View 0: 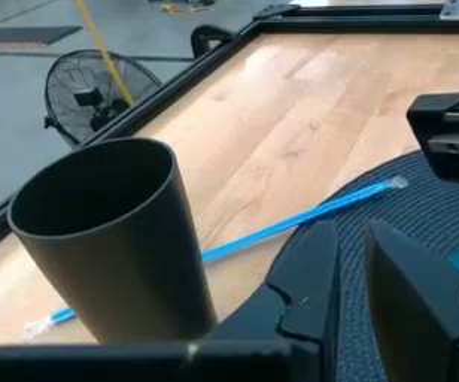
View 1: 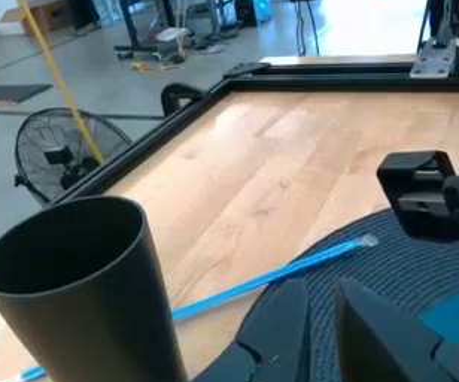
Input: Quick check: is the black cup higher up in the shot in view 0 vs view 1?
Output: Yes
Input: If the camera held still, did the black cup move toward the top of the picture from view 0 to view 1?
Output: No
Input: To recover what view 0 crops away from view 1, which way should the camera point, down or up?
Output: Up
